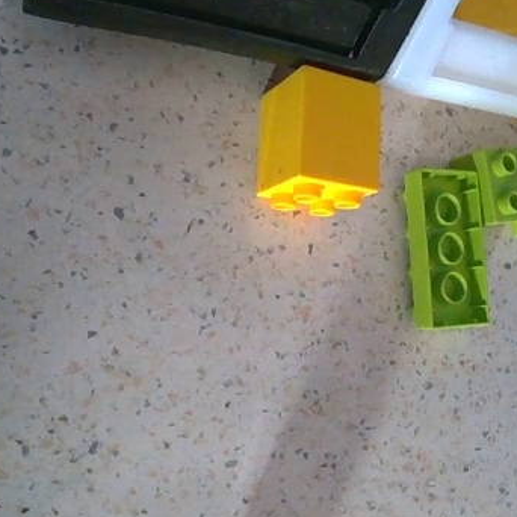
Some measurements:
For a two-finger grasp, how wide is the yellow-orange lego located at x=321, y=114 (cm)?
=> Approx. 4.1 centimeters.
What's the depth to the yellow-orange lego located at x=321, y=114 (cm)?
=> Approx. 19.2 centimeters.
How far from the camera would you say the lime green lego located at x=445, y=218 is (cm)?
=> Approx. 24.0 centimeters.
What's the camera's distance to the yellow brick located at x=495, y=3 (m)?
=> Approx. 0.229 meters.
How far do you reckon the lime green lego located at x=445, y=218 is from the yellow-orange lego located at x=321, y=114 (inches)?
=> Approx. 3.2 inches.
